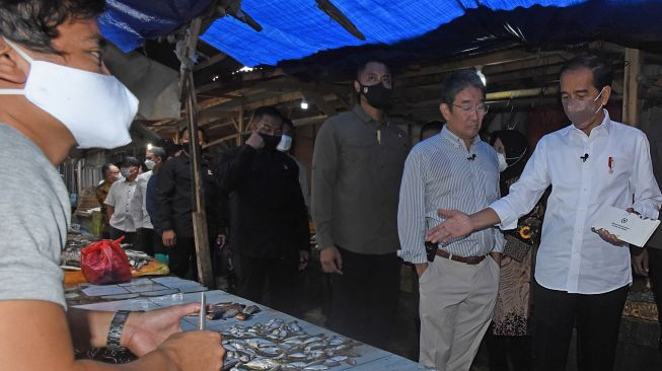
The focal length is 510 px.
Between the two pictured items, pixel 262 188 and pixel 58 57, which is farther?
pixel 262 188

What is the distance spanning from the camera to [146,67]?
181 inches

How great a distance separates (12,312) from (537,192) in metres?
3.12

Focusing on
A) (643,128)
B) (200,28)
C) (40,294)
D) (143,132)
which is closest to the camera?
(40,294)

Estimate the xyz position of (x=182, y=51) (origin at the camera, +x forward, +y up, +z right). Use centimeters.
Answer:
(434, 113, -125)

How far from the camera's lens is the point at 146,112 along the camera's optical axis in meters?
4.51

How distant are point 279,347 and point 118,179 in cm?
783

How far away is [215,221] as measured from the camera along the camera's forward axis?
6.90 meters

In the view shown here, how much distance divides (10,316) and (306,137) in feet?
42.7

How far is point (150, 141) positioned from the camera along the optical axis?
28.3 feet

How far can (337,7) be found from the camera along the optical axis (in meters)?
4.54

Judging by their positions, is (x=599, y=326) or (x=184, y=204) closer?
(x=599, y=326)

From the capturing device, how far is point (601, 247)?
3.04m

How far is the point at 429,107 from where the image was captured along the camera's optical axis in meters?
8.85

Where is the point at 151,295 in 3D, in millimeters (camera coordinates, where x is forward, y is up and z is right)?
(3457, -739, -1205)

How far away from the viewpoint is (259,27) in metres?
5.21

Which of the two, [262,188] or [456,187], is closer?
[456,187]

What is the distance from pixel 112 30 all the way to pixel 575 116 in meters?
3.81

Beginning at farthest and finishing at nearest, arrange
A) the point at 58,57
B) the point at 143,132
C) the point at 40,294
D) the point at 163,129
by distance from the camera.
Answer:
1. the point at 163,129
2. the point at 143,132
3. the point at 58,57
4. the point at 40,294

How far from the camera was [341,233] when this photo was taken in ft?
13.9

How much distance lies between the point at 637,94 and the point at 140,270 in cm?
477

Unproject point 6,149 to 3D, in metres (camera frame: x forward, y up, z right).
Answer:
(1.02, 0.07, -0.64)

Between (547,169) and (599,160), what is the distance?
0.33m
